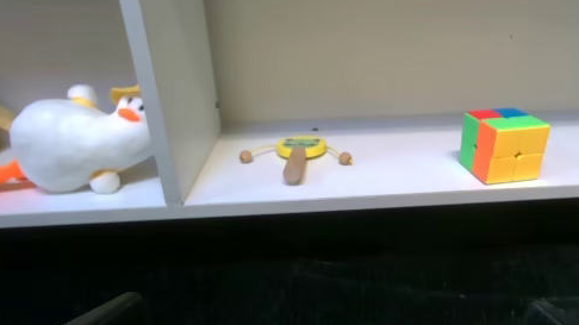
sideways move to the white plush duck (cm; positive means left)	20.3
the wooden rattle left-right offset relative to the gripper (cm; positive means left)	4.2
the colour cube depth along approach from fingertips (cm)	21.7
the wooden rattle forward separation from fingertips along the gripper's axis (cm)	26.0
